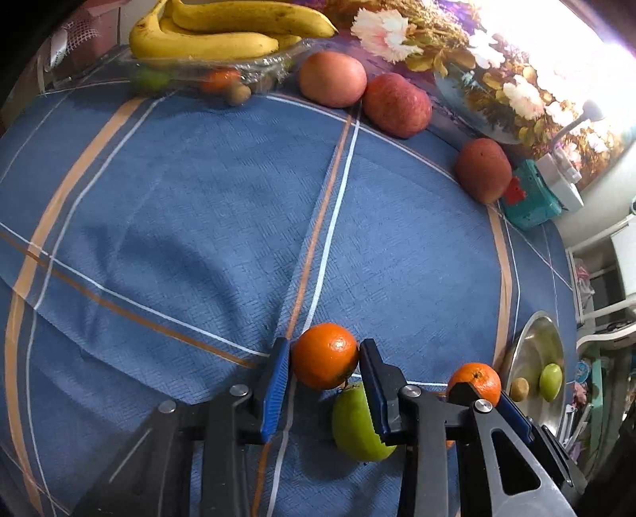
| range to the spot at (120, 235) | 0.117 m |
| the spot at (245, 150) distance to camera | 0.162 m |
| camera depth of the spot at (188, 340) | 0.118 m |
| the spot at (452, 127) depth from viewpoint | 0.252 m |
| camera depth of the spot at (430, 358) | 0.164 m |
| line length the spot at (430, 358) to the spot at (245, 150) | 0.212 m |
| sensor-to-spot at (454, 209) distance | 0.220 m |
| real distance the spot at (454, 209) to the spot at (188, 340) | 0.258 m |
